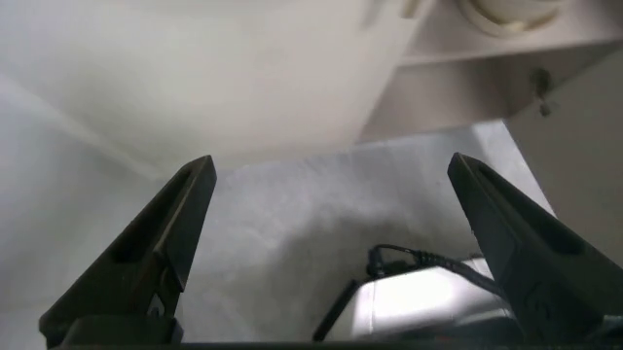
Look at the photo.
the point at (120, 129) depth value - 41.6 centimeters
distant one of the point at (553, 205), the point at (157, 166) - The point at (553, 205)
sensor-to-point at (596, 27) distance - 46.1 centimeters
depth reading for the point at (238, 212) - 75.7 centimeters
